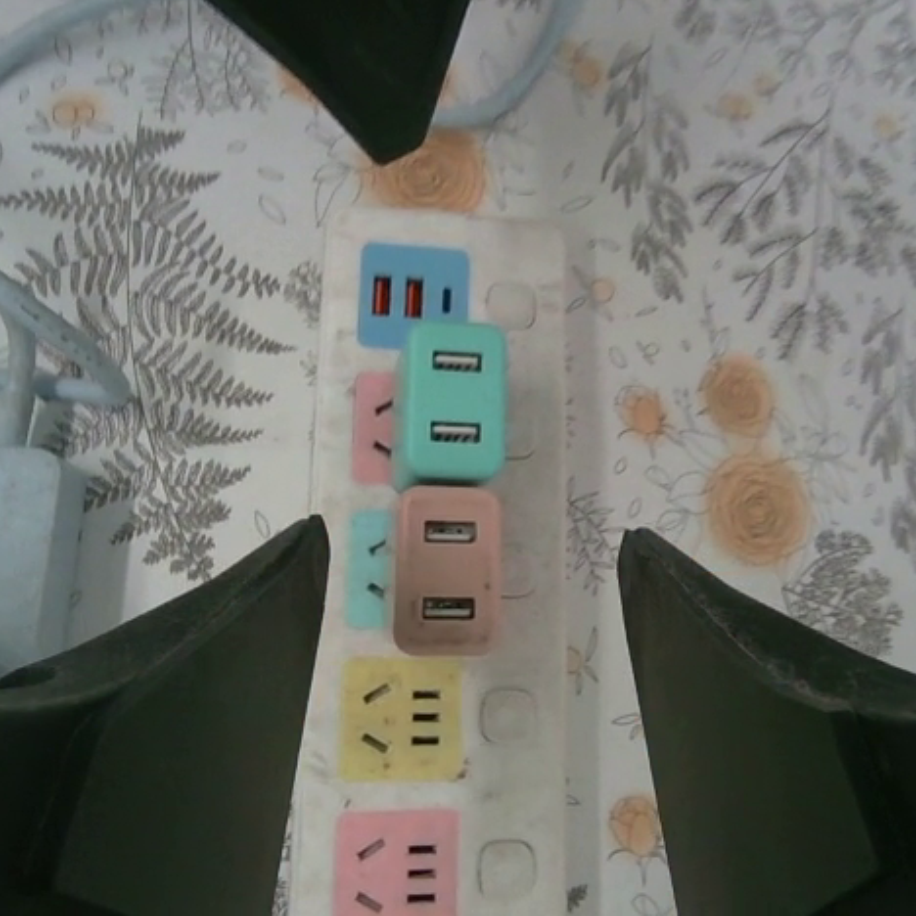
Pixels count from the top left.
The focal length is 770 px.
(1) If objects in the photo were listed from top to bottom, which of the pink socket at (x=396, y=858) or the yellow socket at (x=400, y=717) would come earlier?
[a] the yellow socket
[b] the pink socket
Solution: [a]
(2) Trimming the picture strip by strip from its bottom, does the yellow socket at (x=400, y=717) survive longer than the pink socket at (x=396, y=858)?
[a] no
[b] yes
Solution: [b]
